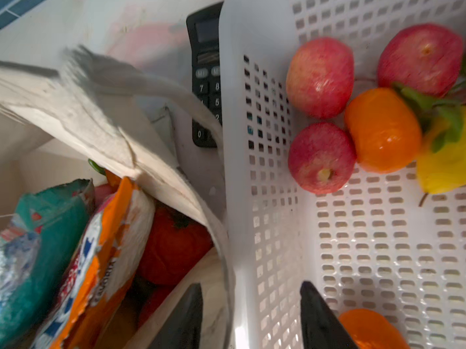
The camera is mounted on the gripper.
Query: If the orange seen at column 381, row 122 stays put and the black calculator seen at column 203, row 21 is nudged so they separate, which way is the black calculator seen at column 203, row 21 nudged, left or right, as the camera sees it?
Result: Left
Query: Is it accurate to tell a viewer of this photo that the black calculator seen at column 203, row 21 sits on the left side of the orange seen at column 381, row 122?
Result: Yes
Query: If the image is revealed gradually from the bottom up, which of the orange seen at column 381, row 122 or the black calculator seen at column 203, row 21 appears last?
Result: The black calculator
Query: Would the black calculator seen at column 203, row 21 lead if the orange seen at column 381, row 122 and the black calculator seen at column 203, row 21 got reeled in toward the camera together?
Result: No
